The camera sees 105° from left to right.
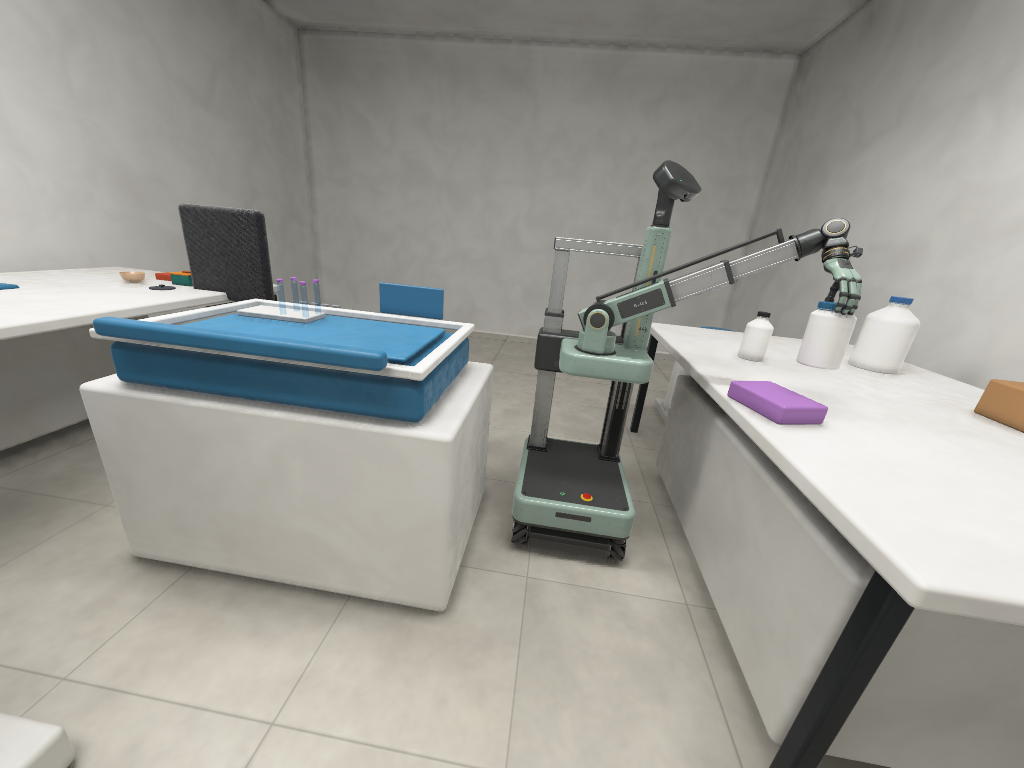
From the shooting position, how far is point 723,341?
218.0cm

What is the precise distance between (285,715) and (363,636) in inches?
10.04

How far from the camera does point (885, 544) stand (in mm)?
672

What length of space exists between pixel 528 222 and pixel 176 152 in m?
3.365

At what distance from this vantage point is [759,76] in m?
4.043

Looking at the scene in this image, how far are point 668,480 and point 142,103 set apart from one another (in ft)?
14.868

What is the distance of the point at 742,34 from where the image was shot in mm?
3692

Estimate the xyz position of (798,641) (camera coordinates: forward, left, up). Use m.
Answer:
(0.930, -0.681, -0.612)

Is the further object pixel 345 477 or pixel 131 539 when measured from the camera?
pixel 131 539

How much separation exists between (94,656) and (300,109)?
18.025 ft

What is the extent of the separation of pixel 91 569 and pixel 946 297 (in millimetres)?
4103

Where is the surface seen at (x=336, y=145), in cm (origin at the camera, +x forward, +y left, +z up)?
(476.8, 214.0, 290.9)

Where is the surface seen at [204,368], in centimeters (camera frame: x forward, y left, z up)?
(114.7, 90.2, 4.5)

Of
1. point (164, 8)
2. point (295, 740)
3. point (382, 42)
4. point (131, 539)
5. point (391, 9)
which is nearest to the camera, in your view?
point (295, 740)

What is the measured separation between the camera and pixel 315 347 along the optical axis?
1002mm

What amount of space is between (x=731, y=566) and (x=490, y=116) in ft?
16.208

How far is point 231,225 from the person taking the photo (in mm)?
2074

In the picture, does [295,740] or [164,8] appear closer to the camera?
[295,740]

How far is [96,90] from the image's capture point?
2662 millimetres

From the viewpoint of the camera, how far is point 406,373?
1.052m

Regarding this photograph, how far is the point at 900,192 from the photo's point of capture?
8.348 feet

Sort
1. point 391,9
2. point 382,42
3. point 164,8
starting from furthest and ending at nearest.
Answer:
point 382,42
point 391,9
point 164,8
